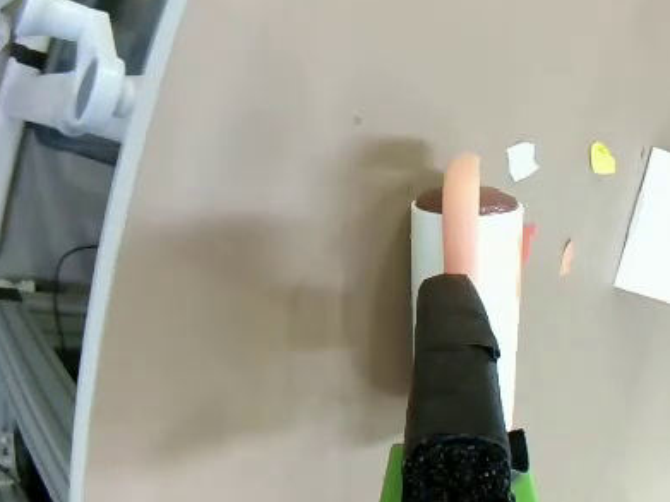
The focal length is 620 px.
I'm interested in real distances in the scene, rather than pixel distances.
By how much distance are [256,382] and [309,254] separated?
0.170ft

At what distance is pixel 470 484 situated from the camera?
0.333ft

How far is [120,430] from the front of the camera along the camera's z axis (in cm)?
19.6

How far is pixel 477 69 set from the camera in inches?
10.20

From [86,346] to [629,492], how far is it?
1.918 feet

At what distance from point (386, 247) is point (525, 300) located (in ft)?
0.383

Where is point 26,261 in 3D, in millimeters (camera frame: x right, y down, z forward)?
(-501, 12, 926)

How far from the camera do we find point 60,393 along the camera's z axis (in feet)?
1.894

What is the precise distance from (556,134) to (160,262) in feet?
0.712

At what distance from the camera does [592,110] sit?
327 mm

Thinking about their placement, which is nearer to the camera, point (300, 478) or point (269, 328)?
point (269, 328)

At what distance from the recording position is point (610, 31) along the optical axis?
0.322m

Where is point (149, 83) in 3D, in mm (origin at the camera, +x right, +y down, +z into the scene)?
(-57, -51, 179)

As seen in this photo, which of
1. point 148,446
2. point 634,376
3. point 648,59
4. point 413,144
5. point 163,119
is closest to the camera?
point 163,119

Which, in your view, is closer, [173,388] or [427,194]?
[173,388]

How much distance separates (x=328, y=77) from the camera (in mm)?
214

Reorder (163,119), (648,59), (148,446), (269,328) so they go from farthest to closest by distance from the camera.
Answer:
1. (648,59)
2. (269,328)
3. (148,446)
4. (163,119)

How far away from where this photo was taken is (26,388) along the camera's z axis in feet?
1.905

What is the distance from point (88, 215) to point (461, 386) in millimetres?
966

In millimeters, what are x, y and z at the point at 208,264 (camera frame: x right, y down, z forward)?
(-42, 4, 203)

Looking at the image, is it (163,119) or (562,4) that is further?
(562,4)

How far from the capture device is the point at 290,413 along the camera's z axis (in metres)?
0.242

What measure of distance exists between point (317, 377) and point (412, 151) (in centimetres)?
9.9
